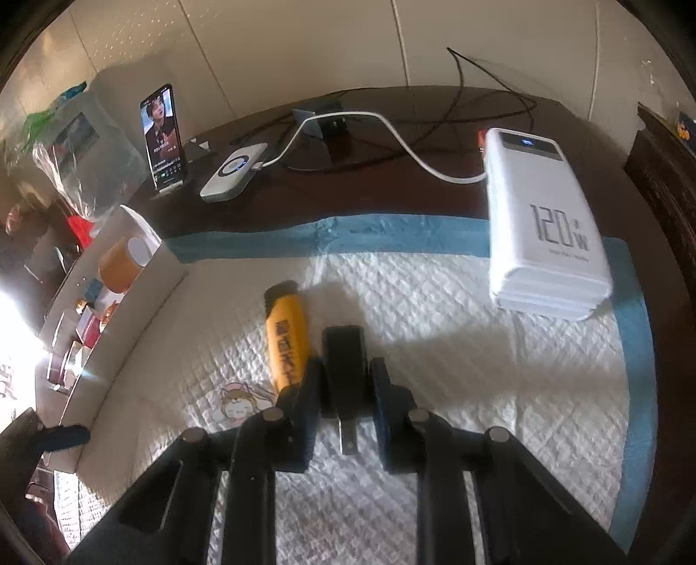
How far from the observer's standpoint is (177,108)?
0.448 metres

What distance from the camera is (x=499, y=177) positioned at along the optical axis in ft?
0.449

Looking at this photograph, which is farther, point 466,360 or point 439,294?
point 439,294

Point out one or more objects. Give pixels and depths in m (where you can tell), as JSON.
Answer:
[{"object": "small cartoon keychain charm", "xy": [237, 401], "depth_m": 0.128}, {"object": "black plug adapter", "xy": [343, 363], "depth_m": 0.115}, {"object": "phone", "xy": [162, 137], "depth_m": 0.275}, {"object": "yellow lighter", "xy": [286, 341], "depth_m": 0.140}, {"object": "white cable", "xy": [352, 113]}, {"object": "white power bank", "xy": [545, 226], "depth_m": 0.107}]

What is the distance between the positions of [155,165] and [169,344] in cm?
30.7

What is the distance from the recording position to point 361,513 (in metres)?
0.097

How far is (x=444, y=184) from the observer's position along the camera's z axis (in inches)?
7.74

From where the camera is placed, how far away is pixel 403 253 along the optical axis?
0.542ft

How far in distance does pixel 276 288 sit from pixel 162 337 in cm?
11.6

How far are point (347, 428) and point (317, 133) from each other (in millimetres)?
306

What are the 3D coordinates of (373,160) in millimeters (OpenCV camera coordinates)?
(27, -129, 235)

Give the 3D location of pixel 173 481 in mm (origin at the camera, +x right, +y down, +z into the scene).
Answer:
(-47, 52, 49)

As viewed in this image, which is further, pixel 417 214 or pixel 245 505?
pixel 417 214

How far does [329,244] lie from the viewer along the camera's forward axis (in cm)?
18.3

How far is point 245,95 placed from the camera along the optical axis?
43.3 centimetres

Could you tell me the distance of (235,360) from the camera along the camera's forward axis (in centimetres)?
15.5

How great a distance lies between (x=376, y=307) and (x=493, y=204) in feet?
0.332

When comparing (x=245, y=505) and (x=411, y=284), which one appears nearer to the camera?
(x=245, y=505)
